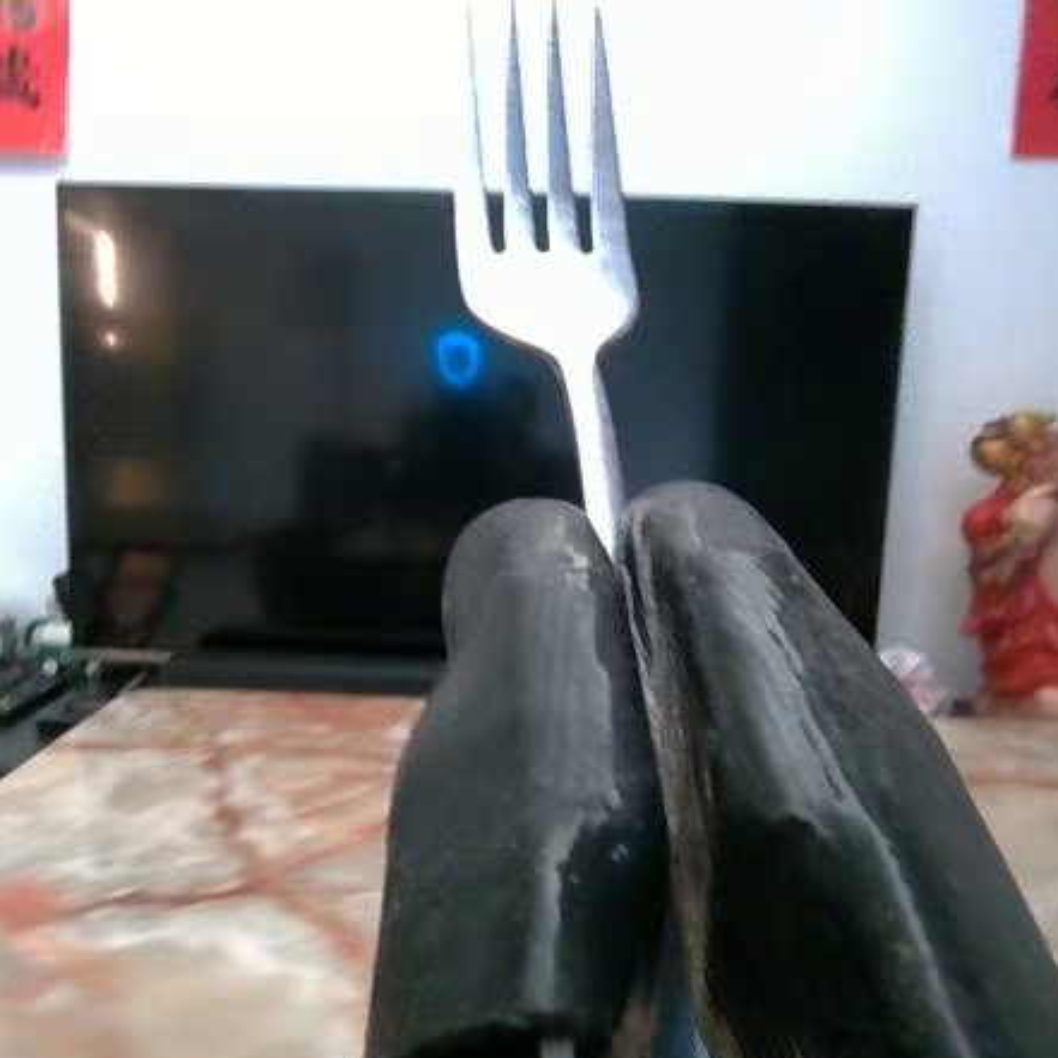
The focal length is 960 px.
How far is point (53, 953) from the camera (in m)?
0.427
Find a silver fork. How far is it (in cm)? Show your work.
Pixel: (557, 281)
Opposite edges: (461, 288), (632, 266)
Apparent size = √((632 - 461)² + (288 - 266)²) = 172 px
True size ≈ 2.2 cm
Depth = focal length × true size / apparent size = 960 × 2.2 / 172 = 12.3 cm
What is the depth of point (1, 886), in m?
0.485
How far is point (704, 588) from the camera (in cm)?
7.4
